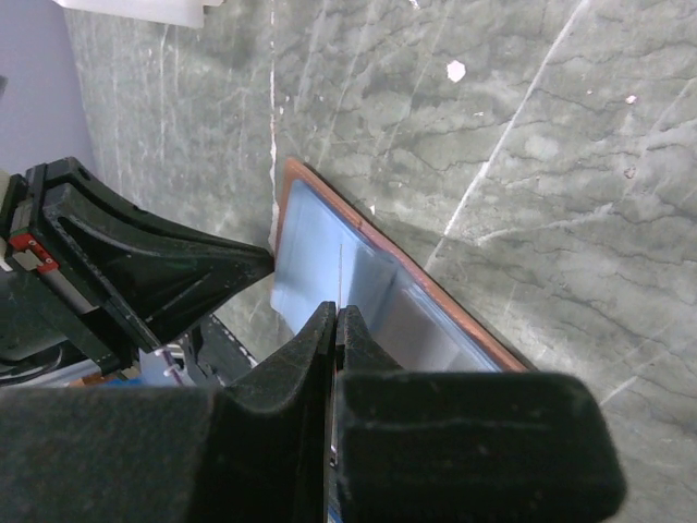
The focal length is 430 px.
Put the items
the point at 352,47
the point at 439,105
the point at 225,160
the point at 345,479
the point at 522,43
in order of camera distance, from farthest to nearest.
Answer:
1. the point at 225,160
2. the point at 352,47
3. the point at 439,105
4. the point at 522,43
5. the point at 345,479

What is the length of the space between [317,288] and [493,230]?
0.112 m

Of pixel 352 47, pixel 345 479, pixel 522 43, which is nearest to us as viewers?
pixel 345 479

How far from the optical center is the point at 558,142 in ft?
0.405

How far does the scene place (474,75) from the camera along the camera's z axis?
13.8 cm

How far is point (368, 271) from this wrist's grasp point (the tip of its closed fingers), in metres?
0.048

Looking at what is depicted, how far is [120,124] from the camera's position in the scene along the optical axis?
47.4cm

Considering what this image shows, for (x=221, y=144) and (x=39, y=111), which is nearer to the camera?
(x=221, y=144)

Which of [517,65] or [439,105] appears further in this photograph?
[439,105]

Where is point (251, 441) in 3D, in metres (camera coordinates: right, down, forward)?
(-0.010, 0.018, 0.042)

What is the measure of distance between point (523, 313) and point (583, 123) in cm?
6.3

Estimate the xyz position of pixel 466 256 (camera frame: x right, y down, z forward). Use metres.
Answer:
(0.041, -0.001, 0.158)

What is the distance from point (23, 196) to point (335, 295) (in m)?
0.150

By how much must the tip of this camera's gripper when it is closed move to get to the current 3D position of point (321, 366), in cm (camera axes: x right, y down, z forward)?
(-0.4, 0.6, -5.9)

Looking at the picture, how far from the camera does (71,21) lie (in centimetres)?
53.0

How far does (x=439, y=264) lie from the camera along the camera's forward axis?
0.555 ft

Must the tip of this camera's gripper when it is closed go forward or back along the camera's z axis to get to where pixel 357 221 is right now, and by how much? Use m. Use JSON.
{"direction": "forward", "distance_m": 0.048}

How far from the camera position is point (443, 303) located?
0.553 feet

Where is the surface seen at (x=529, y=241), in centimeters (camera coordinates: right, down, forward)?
(5.6, -0.6, 13.8)

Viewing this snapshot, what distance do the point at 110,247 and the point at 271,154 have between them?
3.84 inches

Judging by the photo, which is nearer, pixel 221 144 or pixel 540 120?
pixel 540 120

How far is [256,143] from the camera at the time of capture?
0.254m

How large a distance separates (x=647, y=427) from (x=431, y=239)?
92 millimetres

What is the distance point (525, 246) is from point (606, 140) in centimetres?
4.0

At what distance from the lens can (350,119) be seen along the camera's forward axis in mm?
188

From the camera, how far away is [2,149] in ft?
1.881

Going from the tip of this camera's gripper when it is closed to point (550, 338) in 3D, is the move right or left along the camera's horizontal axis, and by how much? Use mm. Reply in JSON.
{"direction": "right", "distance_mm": 67}
